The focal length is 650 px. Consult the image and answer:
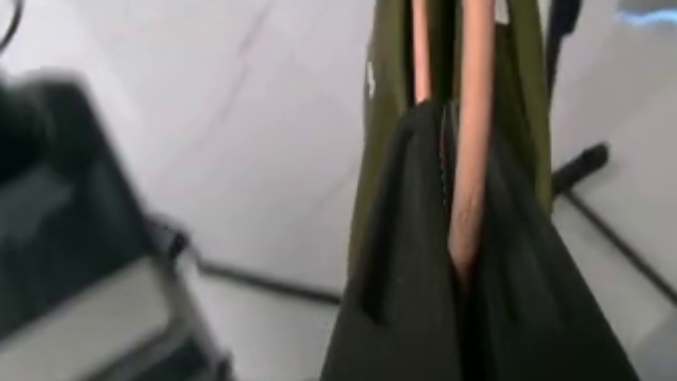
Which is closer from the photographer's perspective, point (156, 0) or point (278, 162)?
point (278, 162)

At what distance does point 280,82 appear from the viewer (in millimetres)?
1482

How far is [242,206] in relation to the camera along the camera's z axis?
1329mm

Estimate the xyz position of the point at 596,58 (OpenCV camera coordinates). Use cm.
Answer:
(58.5, -30.0, 140.7)

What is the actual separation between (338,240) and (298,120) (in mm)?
315

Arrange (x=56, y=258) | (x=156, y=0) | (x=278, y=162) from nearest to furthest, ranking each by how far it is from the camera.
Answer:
1. (x=56, y=258)
2. (x=278, y=162)
3. (x=156, y=0)

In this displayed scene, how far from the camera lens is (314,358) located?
1134mm

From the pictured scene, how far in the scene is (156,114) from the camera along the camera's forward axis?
4.902 feet

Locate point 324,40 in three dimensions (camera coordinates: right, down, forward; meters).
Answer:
(-0.033, -0.361, 1.529)

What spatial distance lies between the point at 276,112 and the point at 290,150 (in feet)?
0.365

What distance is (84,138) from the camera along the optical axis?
19.97 inches

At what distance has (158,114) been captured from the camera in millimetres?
1493

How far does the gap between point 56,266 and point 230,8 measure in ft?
4.258

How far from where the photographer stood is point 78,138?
0.505 m

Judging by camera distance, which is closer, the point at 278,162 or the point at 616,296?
the point at 616,296

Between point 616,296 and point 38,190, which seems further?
point 616,296

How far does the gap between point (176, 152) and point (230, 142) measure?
120mm

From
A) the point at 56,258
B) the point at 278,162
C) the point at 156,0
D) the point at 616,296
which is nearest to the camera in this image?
the point at 56,258

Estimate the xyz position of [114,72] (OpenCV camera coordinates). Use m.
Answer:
(-0.542, -0.289, 1.587)

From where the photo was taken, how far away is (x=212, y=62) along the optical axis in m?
1.552

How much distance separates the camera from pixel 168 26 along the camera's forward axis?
164.1 centimetres

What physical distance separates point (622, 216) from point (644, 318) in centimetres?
20.3
